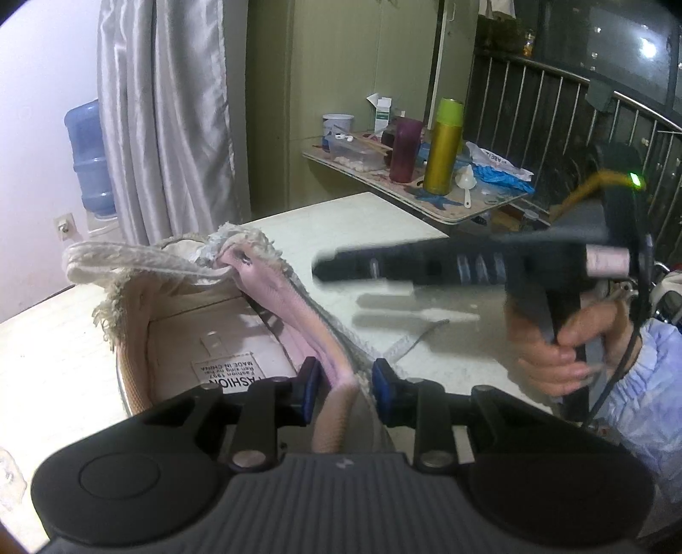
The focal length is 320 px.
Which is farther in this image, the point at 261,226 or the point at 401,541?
the point at 261,226

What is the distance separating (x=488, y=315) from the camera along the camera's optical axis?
281mm

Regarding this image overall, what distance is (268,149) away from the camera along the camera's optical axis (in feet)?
3.319

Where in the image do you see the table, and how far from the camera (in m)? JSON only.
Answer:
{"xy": [383, 222], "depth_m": 0.405}

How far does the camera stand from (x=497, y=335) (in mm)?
261

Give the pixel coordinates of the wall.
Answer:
[38, 85]

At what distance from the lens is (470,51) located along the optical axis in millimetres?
1141

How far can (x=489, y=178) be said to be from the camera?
2.828ft

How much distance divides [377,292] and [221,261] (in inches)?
7.22

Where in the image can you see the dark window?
(648,46)

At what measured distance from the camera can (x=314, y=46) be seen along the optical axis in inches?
29.72

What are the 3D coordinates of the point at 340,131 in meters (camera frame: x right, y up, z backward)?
(-0.008, 0.480, -0.857)

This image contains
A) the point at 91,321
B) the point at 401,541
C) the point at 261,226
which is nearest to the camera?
the point at 401,541

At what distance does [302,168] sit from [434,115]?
714 millimetres

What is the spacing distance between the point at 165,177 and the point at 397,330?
0.772 meters

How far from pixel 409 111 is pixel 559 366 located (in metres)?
1.306

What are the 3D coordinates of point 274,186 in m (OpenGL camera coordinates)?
(-0.247, 0.383, -1.077)

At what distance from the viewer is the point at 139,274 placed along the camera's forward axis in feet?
0.350

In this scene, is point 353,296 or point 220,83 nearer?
point 353,296

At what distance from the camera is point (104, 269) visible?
98 millimetres
